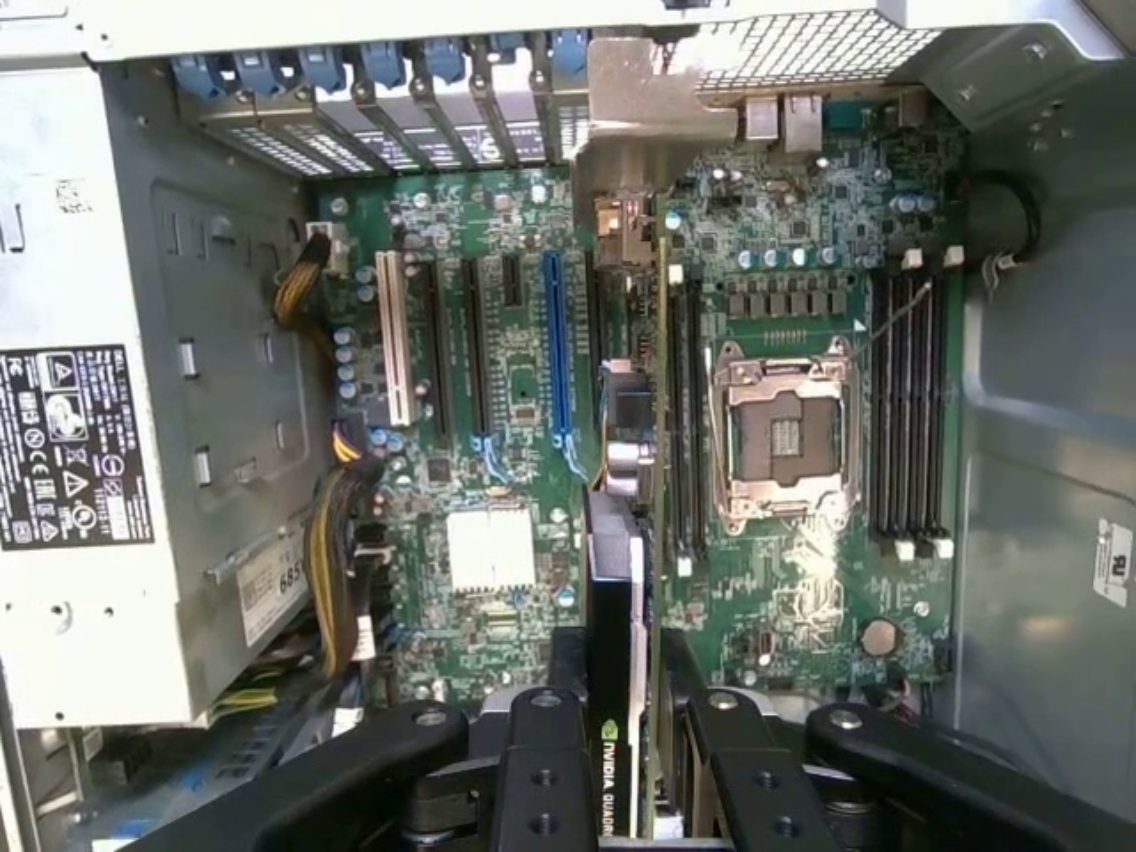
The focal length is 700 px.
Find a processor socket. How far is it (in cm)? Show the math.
Pixel: (787, 412)
Endpoints: (781, 360), (791, 515)
Apparent size = √((791 − 781)² + (515 − 360)²) = 155 px
Actual size ≈ 8.2 cm
Distance from the camera = focal length × actual size / apparent size = 700 × 8.2 / 155 = 37.0 cm
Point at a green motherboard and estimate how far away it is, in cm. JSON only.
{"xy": [783, 238], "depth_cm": 34.6}
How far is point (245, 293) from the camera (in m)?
0.285
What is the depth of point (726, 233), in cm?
34.6
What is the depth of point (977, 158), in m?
0.332
